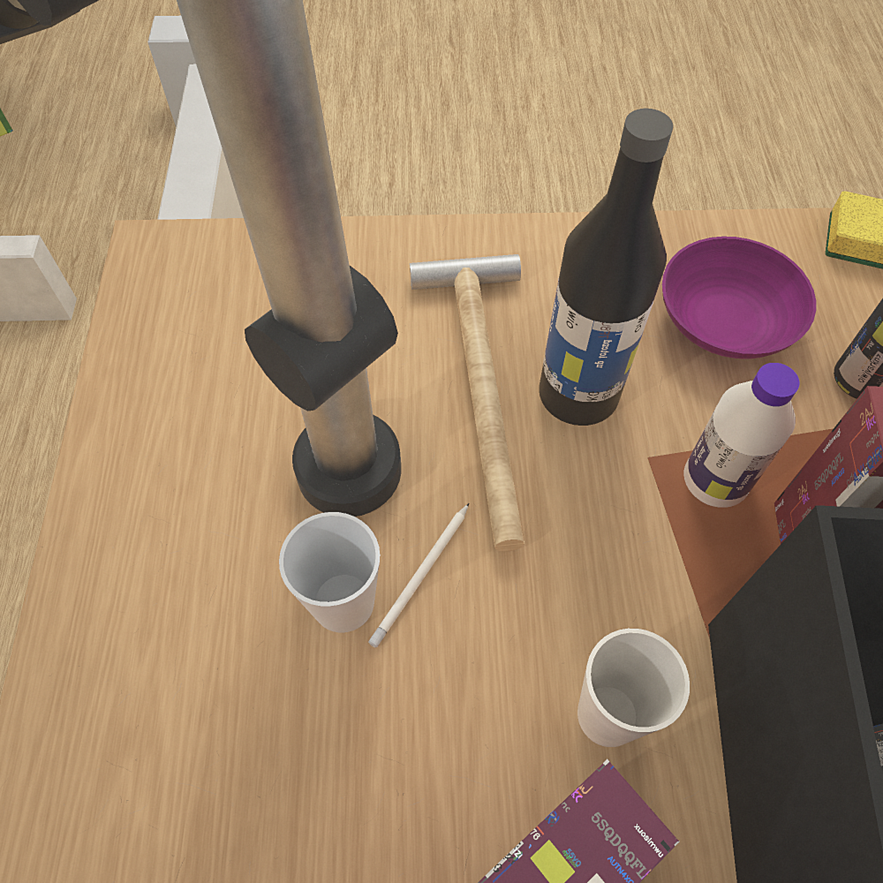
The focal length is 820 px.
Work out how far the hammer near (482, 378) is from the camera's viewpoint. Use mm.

Around 752 mm.

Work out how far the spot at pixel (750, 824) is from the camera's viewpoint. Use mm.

Around 549 mm.

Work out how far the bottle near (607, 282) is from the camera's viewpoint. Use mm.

Around 592 mm.

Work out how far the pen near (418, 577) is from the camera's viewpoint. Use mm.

Around 673 mm.

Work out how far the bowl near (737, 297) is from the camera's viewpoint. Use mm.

Around 828 mm.

